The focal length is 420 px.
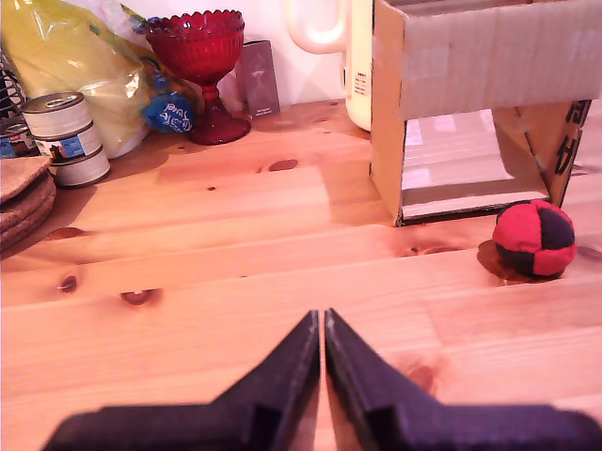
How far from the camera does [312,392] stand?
4.01 inches

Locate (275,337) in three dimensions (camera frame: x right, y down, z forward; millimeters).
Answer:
(-20, 75, 294)

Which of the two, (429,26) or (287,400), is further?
(429,26)

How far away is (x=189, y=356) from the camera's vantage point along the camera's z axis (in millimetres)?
288

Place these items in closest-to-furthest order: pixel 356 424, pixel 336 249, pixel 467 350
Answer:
pixel 356 424 → pixel 467 350 → pixel 336 249

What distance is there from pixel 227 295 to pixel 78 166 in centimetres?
29.2

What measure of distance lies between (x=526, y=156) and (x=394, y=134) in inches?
5.95

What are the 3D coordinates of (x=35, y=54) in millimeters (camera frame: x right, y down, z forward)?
(-310, -202, 491)

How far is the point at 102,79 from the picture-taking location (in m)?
0.529

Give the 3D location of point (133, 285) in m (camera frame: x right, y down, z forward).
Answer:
(-0.142, 0.047, 0.354)

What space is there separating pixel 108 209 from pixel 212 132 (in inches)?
7.51

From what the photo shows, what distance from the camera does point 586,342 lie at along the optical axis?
265 millimetres

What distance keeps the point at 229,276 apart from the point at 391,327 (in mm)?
136

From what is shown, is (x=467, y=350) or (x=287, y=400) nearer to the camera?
(x=287, y=400)

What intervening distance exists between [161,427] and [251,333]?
0.248 meters

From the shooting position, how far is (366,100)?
0.548 m

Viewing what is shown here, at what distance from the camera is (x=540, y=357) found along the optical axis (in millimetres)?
260

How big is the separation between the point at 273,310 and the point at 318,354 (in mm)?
207

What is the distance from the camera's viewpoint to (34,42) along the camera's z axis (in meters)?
0.486

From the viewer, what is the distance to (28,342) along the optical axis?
0.316 metres

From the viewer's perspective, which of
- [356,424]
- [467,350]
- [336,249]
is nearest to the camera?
[356,424]

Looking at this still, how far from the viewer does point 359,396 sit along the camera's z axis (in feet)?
0.258

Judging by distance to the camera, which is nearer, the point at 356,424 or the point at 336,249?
the point at 356,424
